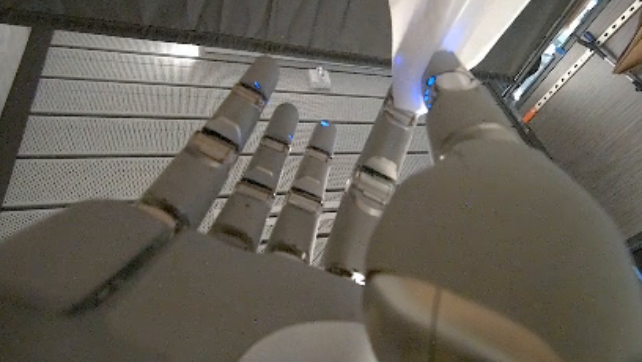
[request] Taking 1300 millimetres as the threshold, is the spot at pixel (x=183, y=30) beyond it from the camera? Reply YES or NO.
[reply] NO.
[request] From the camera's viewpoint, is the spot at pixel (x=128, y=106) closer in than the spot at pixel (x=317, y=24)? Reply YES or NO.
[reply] NO.
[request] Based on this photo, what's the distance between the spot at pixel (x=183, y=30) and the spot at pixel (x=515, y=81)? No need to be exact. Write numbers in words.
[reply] Nine hundred sixty-four millimetres.
